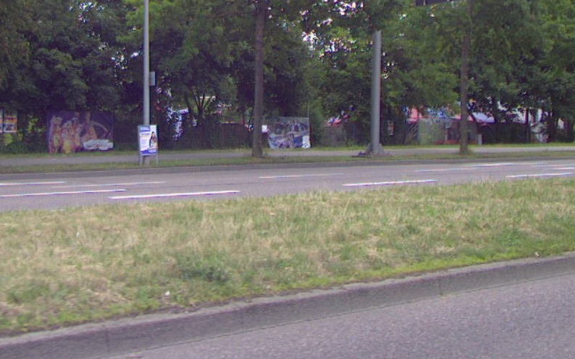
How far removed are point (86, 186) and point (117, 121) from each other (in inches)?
728

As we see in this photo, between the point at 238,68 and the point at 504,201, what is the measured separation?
30.0m

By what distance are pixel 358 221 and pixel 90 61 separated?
21.0 meters

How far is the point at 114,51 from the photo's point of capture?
28.2m

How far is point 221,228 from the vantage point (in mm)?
6893

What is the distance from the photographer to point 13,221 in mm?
6806

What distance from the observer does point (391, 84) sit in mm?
42748

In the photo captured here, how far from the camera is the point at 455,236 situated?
24.2ft

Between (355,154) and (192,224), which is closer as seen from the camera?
(192,224)

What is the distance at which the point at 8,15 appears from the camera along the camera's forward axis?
81.6ft

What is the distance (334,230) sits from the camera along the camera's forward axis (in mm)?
7163

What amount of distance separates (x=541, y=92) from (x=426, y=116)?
7.52m

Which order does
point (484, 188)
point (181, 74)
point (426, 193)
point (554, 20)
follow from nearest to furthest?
1. point (426, 193)
2. point (484, 188)
3. point (181, 74)
4. point (554, 20)

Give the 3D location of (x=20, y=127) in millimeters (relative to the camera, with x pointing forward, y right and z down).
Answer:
(27250, -10586, -1920)

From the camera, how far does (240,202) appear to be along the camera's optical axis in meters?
8.95

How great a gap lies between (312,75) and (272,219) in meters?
32.6

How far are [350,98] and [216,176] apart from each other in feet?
95.9

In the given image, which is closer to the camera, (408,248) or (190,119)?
(408,248)

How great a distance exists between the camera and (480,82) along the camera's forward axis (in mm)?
51450

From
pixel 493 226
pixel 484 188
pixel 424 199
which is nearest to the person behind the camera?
pixel 493 226

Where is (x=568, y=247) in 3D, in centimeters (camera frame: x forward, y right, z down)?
(757, 258, 58)

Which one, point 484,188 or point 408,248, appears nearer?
point 408,248

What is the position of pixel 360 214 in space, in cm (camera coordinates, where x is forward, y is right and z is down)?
(834, 77, 36)
